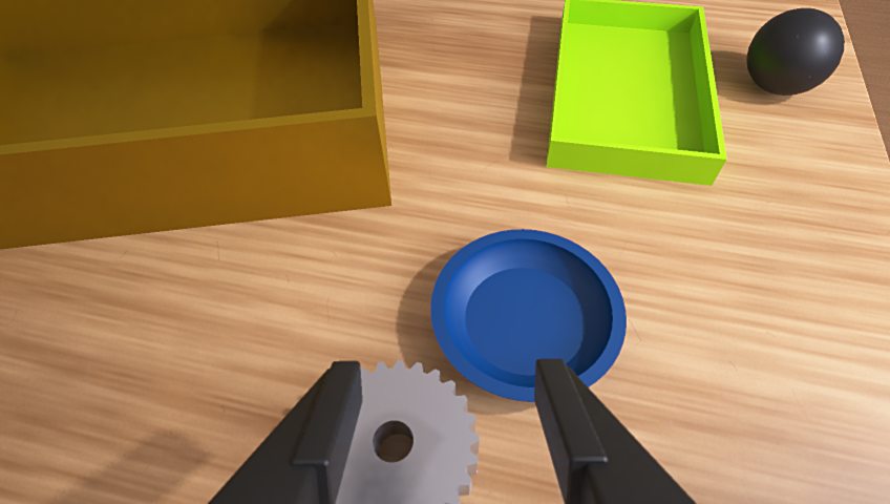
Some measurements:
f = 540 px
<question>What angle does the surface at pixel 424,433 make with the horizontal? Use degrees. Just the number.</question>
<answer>0</answer>
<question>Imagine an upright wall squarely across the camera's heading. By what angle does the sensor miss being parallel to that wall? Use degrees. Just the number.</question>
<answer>55</answer>
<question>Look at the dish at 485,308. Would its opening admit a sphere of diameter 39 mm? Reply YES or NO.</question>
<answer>YES.</answer>
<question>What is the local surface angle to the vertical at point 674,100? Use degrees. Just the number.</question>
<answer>90</answer>
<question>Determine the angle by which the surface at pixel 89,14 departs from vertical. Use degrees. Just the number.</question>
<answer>0</answer>
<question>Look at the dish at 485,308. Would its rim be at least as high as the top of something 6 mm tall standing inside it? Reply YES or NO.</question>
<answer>YES.</answer>
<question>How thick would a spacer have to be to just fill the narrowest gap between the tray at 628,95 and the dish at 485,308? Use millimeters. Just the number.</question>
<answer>47</answer>
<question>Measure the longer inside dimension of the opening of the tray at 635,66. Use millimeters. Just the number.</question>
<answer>110</answer>
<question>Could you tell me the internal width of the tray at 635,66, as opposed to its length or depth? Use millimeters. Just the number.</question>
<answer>69</answer>
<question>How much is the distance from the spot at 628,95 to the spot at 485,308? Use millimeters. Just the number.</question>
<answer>144</answer>
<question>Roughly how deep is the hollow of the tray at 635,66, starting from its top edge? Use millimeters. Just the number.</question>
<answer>14</answer>
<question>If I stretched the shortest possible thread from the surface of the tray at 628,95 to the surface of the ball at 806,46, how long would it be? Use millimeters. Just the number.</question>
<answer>18</answer>
